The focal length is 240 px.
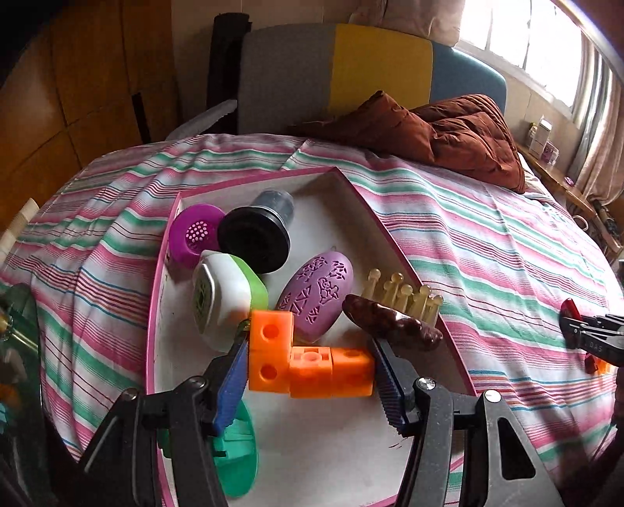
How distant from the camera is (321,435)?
0.394 feet

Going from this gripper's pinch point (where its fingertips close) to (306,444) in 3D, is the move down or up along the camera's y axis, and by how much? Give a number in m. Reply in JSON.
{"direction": "down", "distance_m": 0.067}

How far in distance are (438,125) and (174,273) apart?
572 millimetres

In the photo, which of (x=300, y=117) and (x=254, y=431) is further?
(x=300, y=117)

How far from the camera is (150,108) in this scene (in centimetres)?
73.2

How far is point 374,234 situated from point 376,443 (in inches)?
6.48

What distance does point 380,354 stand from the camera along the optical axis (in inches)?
3.82

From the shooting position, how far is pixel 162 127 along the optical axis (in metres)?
0.867

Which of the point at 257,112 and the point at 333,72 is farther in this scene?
the point at 257,112

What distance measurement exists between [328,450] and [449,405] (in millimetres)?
89

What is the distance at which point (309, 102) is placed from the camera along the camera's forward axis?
2.410ft

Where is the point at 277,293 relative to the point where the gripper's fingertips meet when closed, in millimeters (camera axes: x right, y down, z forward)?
(-25, -19, 53)

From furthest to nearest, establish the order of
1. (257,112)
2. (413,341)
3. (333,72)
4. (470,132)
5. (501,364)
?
(257,112) → (333,72) → (470,132) → (501,364) → (413,341)

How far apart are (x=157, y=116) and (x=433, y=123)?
117.3 cm

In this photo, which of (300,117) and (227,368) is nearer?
(227,368)

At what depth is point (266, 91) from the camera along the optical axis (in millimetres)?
716

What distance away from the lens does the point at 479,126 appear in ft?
1.234

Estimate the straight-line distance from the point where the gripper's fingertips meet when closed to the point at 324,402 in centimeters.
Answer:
4.6

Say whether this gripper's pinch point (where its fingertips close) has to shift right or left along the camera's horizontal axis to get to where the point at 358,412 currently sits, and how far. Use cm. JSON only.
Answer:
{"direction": "right", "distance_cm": 3.0}

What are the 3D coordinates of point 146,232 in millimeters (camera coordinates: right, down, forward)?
(-195, -49, 234)

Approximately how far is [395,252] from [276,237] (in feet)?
0.302

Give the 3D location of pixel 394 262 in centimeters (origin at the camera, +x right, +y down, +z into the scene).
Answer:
(6.7, -0.8, 18.2)

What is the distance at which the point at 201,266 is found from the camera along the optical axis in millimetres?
136

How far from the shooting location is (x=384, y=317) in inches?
4.42

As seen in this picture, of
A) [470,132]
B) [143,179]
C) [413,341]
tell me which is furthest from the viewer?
[470,132]

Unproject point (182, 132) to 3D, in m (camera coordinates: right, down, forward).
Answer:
(-0.361, -0.397, 0.523)

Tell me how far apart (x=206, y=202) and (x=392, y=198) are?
0.734 ft
